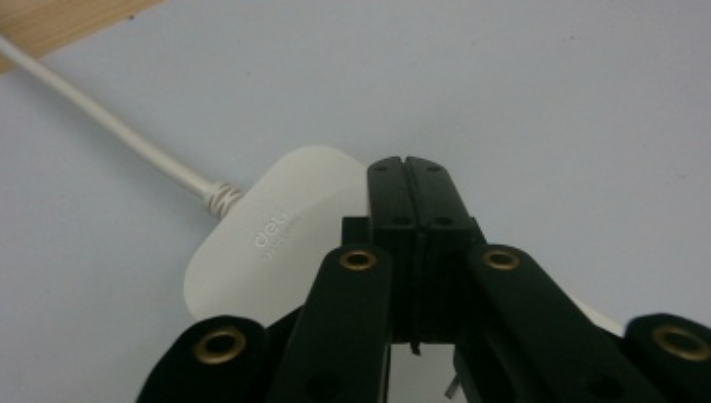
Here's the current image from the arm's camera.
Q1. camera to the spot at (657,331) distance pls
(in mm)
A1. 59 mm

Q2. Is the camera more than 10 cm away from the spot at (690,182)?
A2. Yes

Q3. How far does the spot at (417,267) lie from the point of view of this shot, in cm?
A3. 8.3 cm

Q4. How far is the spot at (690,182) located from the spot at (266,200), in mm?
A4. 162 mm

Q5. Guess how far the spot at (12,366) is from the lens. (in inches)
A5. 5.9 in

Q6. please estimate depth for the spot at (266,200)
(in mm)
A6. 135 mm

